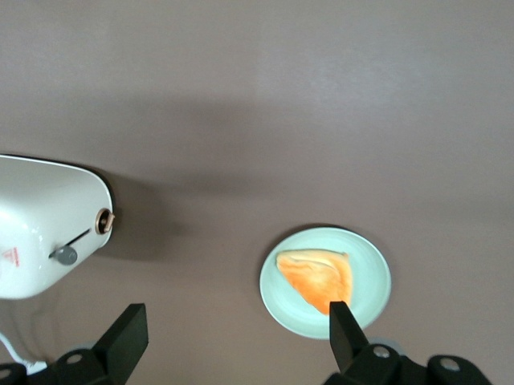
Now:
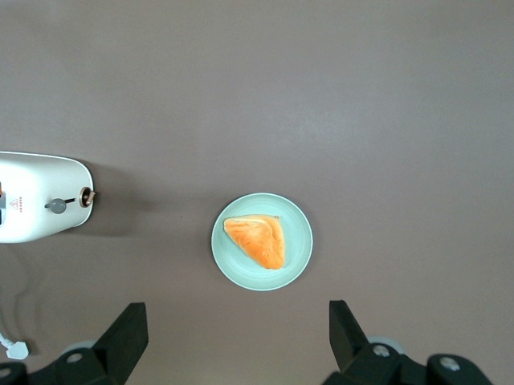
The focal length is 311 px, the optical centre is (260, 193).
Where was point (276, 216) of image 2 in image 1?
[344, 254]
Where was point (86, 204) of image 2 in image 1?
[104, 231]
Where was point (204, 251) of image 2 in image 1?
[250, 287]
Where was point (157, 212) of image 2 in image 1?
[193, 237]
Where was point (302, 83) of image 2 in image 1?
[404, 76]
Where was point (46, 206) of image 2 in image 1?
[50, 256]
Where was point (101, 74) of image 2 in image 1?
[117, 52]
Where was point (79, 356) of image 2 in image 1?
on the gripper
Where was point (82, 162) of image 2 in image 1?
[97, 172]
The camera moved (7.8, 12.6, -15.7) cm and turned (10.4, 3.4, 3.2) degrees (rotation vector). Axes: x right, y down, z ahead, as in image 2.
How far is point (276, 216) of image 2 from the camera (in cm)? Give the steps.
In image 1: (344, 254)
Lens distortion: small
Without the rotation = (344, 254) rotated by (-10.4, -3.4, -3.2) degrees = (333, 309)
Disparity in y = 309 - 216 = 93 px
Pixels from centre = 309 - 193 = 116 px
Depth = (focal length · move down - pixels from centre · move ahead) / disparity = (311 · 12.6 - 116 · (-15.7)) / 93 = (3918.6 - (-1821.2)) / 93 = 5739.8 / 93 = 61.7 cm
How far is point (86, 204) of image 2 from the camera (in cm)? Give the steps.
In image 1: (104, 231)
Lens distortion: small
Without the rotation = (104, 231) rotated by (-10.4, -3.4, -3.2) degrees = (77, 303)
Disparity in y = 303 - 204 = 99 px
Pixels from centre = 303 - 193 = 110 px
Depth = (focal length · move down - pixels from centre · move ahead) / disparity = (311 · 12.6 - 110 · (-15.7)) / 99 = (3918.6 - (-1727)) / 99 = 5645.6 / 99 = 57.0 cm
